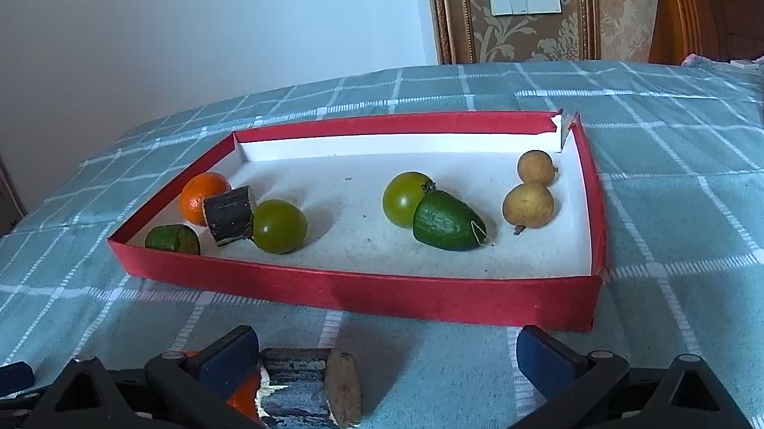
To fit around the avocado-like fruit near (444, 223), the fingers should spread 1.1 inches.
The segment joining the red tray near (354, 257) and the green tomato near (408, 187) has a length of 2.0 inches.
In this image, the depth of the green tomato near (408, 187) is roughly 9.2 inches.
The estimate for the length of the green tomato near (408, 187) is 1.3 inches.
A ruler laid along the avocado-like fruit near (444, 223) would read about 1.6 inches.
